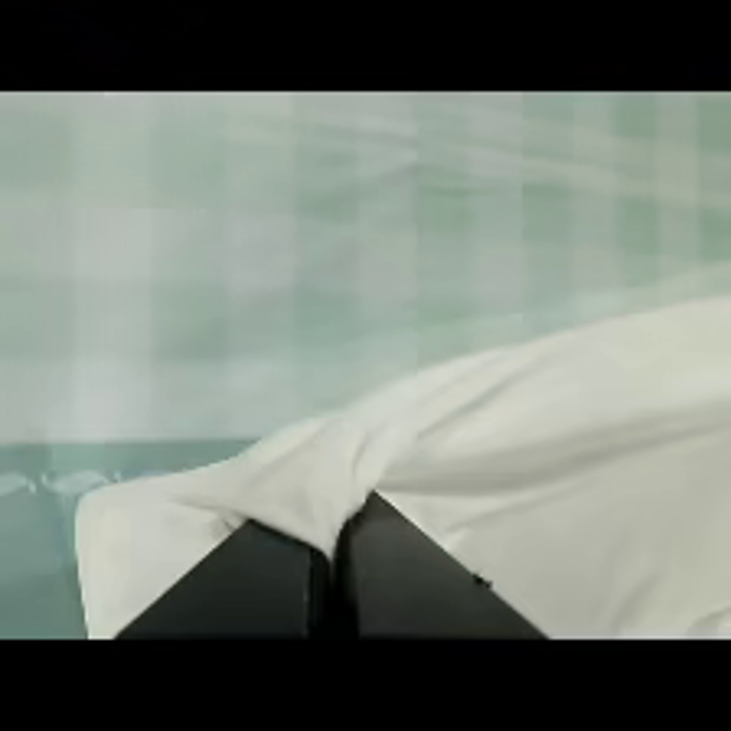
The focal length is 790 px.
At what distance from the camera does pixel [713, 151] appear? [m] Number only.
0.575
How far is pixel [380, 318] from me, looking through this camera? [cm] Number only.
45.5
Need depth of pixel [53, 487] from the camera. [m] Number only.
0.376
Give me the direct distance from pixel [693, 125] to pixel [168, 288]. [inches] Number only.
15.9
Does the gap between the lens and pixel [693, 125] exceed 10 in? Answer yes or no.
yes
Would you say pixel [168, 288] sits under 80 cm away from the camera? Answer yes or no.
yes
